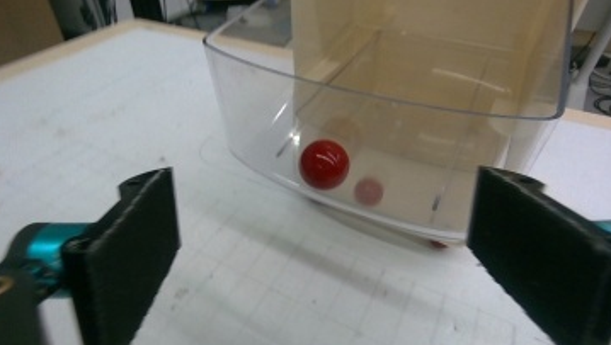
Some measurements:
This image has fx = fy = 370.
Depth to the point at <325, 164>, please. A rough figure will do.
Its depth is about 0.12 m.
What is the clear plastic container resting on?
The clear plastic container is resting on a white tabletop.
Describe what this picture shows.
A robot gripper's two dark fingers are open in front of a clear plastic container with a shiny red ball in it, on a white surface with faint grid lines.
